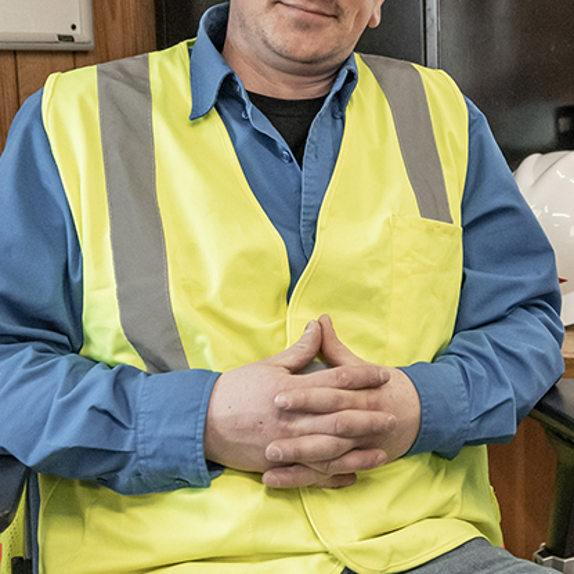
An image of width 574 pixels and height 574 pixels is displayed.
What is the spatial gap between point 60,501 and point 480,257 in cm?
56

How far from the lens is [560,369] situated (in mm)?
1383

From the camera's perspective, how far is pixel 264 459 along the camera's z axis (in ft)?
3.96

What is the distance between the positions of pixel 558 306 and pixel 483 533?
0.95ft

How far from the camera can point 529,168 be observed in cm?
190

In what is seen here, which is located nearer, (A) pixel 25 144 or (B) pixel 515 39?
(A) pixel 25 144

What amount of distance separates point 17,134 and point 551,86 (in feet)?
3.54

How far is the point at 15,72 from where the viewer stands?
172cm

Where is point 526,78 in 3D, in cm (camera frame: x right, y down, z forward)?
(39, -34, 201)

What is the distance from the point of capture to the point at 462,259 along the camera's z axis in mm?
1446

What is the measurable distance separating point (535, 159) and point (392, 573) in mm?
874

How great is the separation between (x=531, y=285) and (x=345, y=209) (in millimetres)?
252

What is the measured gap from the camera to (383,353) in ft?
4.44

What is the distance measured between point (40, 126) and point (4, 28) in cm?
40

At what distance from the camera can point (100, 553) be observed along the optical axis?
124cm

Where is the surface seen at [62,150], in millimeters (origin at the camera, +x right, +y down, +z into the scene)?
(-235, -144, 1320)

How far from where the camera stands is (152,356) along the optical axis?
50.1 inches

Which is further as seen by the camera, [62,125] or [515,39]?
[515,39]

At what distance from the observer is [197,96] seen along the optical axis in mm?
1378

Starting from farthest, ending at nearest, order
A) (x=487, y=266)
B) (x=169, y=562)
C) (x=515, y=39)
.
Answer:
(x=515, y=39)
(x=487, y=266)
(x=169, y=562)

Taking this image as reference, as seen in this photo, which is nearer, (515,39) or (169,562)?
(169,562)

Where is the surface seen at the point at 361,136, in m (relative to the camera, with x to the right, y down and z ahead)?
(0.09, -0.17, 1.41)

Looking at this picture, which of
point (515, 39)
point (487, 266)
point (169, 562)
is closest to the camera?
point (169, 562)
